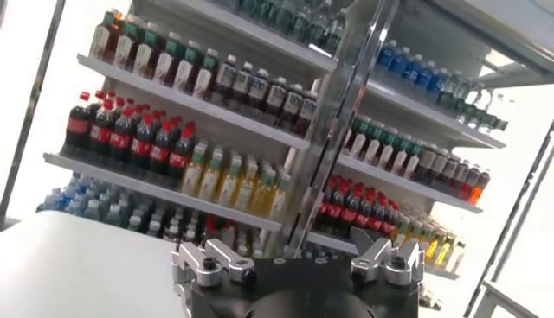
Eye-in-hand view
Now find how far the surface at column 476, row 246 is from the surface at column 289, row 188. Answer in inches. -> roughly 51.4 in
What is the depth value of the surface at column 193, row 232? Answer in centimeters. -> roughly 115.2 cm
